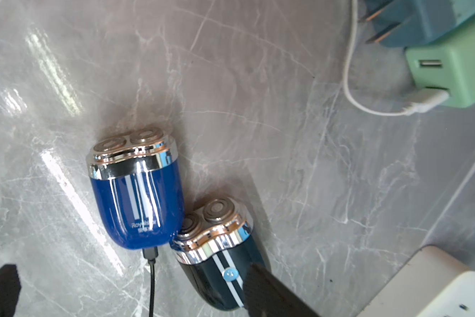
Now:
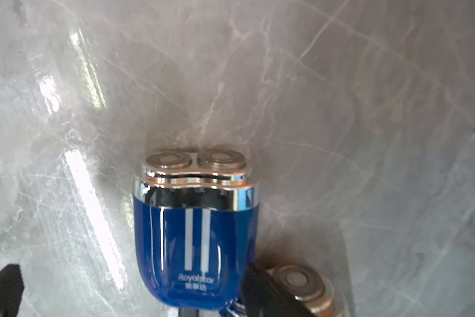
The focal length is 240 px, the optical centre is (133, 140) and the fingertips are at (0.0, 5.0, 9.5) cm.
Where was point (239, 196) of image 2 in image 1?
[160, 157]
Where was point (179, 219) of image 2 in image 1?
[123, 184]
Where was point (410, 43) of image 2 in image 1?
[260, 26]
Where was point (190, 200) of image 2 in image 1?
[127, 169]
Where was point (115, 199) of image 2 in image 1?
[80, 183]
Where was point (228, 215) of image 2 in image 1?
[156, 172]
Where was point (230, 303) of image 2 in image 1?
[174, 235]
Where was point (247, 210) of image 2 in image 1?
[168, 165]
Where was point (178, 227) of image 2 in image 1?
[123, 190]
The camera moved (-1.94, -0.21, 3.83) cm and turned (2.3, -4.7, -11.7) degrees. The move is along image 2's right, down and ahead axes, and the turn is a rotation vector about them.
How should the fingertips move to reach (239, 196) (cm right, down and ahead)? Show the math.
In image 1: (160, 157)
Lens distortion: small
Corrected for the turn = (160, 157) rotated by (-2.3, 4.7, 11.7) degrees = (175, 174)
Shift in x = 175 − 239 = -64 px
Pixels from centre = 175 − 133 = 42 px
Depth = (focal length × move right − pixels from centre × move ahead) / shift = (240 × (-1.94) − 42 × 3.83) / (-64) = (-465.6 − 160.86) / (-64) = -626.46 / (-64) = 9.8 cm
Right of the camera ≈ 4.3 cm
Down from the camera ≈ 2.1 cm
From the fingertips = (right, down, depth) − fingertips = (4.3, 2.1, 9.8) − (0.0, 5.0, 9.5) = (4.3, -2.9, 0.3) cm
Between the fingers? no
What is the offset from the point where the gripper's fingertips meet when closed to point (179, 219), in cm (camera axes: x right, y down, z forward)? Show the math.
In image 1: (123, 184)
Lens distortion: small
Corrected for the turn = (123, 184) rotated by (-2.3, 4.7, 11.7) degrees = (133, 193)
Shift in x = 133 − 179 = -46 px
Pixels from centre = 133 − 133 = 0 px
Depth = (focal length × move right − pixels from centre × move ahead) / shift = (240 × (-1.94) − 0 × 3.83) / (-46) = (-465.6 − 0) / (-46) = -465.6 / (-46) = 10.1 cm
Right of the camera ≈ 1.9 cm
Down from the camera ≈ 3.1 cm
From the fingertips = (right, down, depth) − fingertips = (1.9, 3.1, 10.1) − (0.0, 5.0, 9.5) = (1.9, -1.9, 0.6) cm
Between the fingers? maybe
